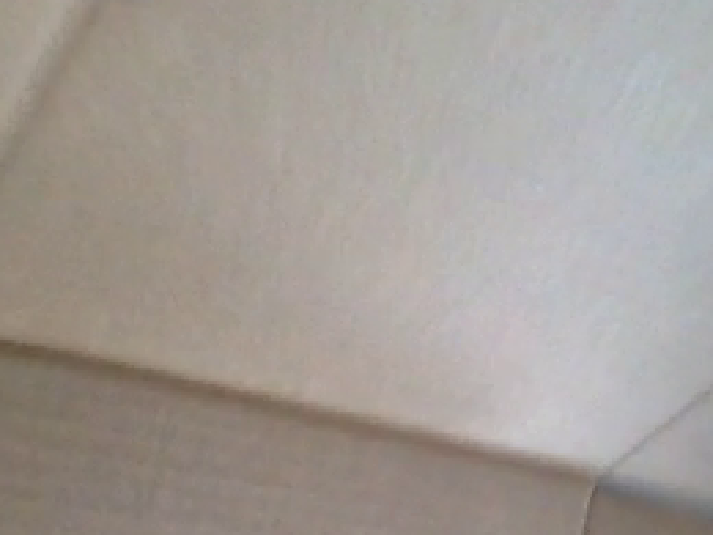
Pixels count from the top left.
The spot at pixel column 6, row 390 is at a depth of 0.168 m.
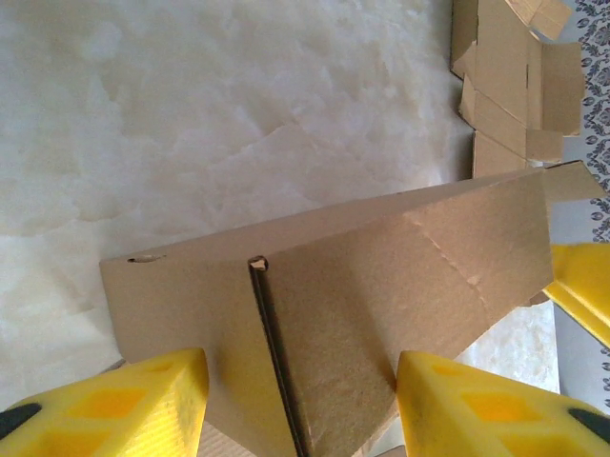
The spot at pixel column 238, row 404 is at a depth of 0.088 m.
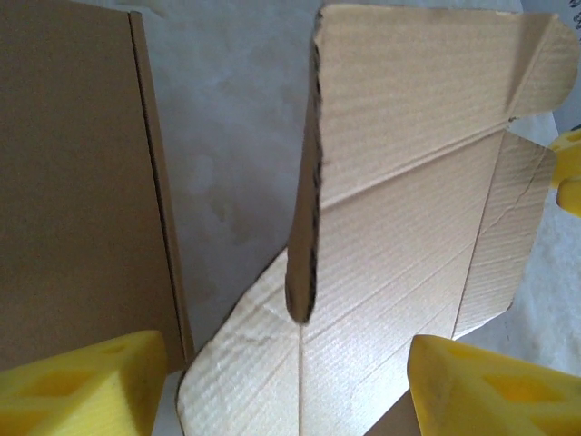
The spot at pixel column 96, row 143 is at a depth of 0.137 m.
